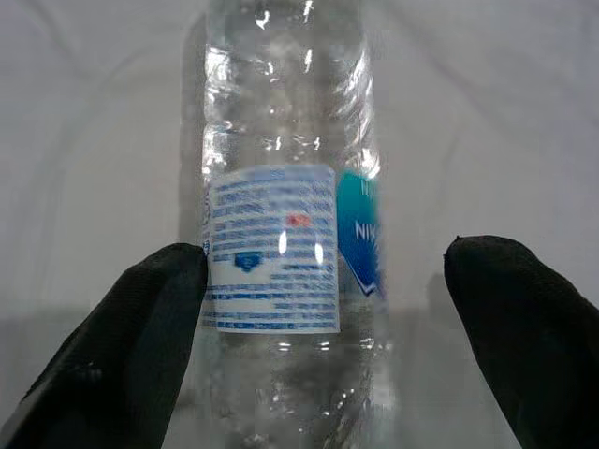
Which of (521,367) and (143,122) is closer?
(521,367)

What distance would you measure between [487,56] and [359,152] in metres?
0.073

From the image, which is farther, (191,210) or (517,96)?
(517,96)

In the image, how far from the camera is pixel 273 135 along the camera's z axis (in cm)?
10.8

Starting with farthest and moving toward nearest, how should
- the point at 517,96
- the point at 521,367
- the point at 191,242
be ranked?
the point at 517,96 > the point at 191,242 > the point at 521,367

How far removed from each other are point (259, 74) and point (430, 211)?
0.230 feet

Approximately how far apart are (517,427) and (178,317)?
70mm

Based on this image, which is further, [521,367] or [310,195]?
[310,195]

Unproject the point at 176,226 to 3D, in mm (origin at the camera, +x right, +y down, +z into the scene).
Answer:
(-39, 1, 118)

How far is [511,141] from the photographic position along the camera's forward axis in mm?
139

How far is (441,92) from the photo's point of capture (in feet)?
0.456

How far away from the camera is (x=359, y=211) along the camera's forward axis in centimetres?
10.1

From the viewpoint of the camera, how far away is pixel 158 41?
128 mm

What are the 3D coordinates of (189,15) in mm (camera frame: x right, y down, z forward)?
(-38, -71, 129)

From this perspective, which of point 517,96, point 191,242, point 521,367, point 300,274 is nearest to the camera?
point 521,367

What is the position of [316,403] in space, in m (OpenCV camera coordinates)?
(0.004, 0.044, 0.091)

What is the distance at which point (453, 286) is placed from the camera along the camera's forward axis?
0.304 feet

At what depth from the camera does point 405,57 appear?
0.454 feet

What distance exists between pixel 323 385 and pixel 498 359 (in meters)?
0.040

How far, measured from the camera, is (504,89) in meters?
0.144

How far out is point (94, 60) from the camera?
0.126 m

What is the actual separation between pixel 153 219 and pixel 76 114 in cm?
4.4

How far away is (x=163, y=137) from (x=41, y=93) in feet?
0.135
